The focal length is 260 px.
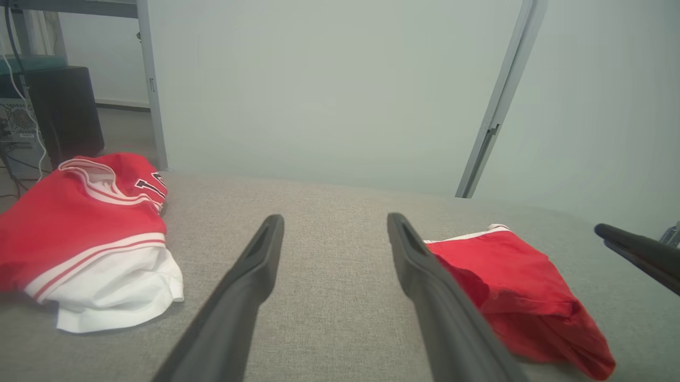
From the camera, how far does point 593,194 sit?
36.32 inches

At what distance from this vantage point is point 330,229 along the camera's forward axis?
370mm

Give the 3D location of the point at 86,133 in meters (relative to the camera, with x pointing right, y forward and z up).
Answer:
(-1.342, 1.353, 0.369)

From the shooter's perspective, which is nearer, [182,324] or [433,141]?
[182,324]

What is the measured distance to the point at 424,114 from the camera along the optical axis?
777mm

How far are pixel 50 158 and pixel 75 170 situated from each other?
1.17 m

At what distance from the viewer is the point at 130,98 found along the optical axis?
2482 mm

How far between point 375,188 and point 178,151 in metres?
0.63

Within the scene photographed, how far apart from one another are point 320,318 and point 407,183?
70.2 centimetres

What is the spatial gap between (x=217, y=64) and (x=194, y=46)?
6.7 centimetres

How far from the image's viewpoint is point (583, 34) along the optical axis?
2.233 ft

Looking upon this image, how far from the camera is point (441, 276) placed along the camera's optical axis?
7.3cm

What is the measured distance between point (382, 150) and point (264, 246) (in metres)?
0.78

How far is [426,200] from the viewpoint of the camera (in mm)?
521

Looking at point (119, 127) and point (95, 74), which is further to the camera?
point (95, 74)

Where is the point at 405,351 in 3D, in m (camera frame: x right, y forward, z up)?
(0.060, 0.230, -0.133)

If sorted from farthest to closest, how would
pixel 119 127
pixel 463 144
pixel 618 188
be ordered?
pixel 119 127
pixel 618 188
pixel 463 144

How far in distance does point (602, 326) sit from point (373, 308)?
265 mm

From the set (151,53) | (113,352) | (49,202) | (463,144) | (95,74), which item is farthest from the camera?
(95,74)

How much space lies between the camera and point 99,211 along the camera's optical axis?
11.29 inches

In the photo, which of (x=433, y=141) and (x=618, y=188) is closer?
(x=433, y=141)

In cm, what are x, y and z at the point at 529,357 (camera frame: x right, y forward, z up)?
(17.4, 22.8, -14.0)

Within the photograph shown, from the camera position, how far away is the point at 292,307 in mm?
252
